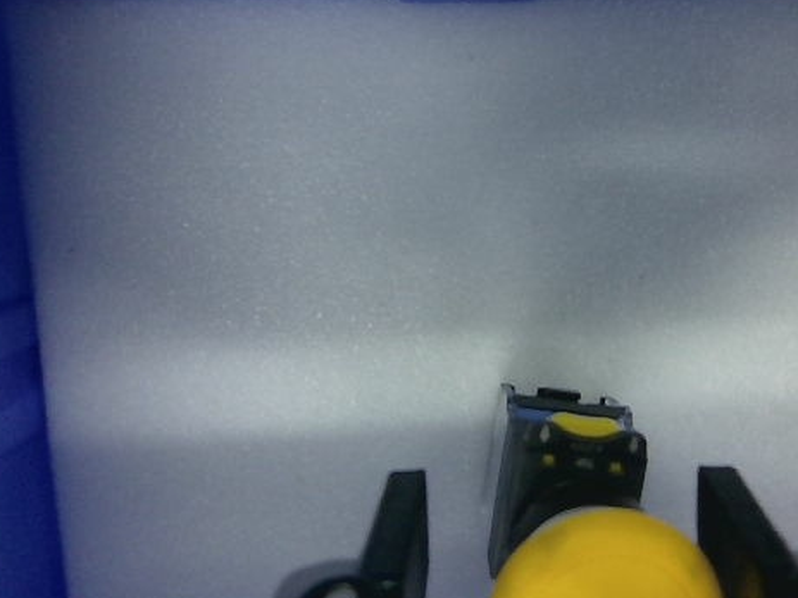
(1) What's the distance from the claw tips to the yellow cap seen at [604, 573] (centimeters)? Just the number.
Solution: 3.3
